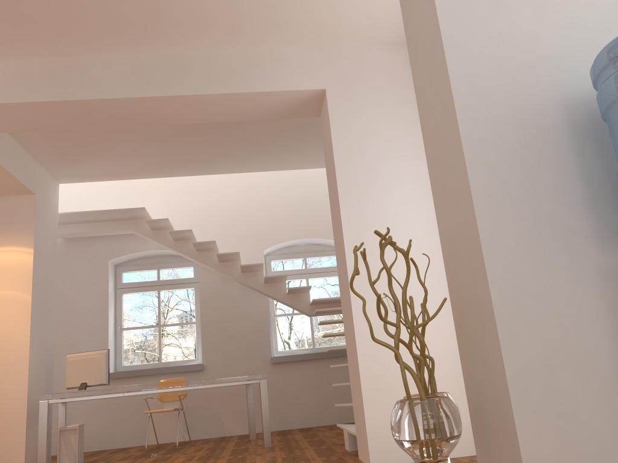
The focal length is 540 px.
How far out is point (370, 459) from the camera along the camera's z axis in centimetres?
375

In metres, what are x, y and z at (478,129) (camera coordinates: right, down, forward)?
(0.56, -0.34, 1.77)

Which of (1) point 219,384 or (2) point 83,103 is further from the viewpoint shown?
(1) point 219,384

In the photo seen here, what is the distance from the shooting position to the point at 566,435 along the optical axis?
1.52 meters

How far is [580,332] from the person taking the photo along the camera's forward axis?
1.60 m

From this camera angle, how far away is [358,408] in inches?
161

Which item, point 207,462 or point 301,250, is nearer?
point 207,462

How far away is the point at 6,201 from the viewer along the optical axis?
6.11 meters

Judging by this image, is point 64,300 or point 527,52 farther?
point 64,300

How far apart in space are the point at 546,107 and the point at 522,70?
155mm

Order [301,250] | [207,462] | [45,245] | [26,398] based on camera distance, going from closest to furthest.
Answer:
[207,462] → [26,398] → [45,245] → [301,250]

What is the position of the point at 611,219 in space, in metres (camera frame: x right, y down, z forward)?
(0.97, -0.04, 1.71)

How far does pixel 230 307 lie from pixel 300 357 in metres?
1.25

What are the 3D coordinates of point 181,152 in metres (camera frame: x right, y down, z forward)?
(-1.52, -0.95, 6.38)

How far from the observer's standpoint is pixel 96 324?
7.66 meters

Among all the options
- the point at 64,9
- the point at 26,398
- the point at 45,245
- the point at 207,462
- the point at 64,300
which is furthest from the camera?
the point at 64,300

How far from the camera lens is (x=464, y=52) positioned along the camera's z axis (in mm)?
1847

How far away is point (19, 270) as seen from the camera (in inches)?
233

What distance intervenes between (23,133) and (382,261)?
515cm

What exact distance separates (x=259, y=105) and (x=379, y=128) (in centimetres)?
107

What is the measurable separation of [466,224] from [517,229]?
16cm

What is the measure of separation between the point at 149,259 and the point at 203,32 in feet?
15.8

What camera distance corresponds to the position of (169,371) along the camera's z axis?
295 inches
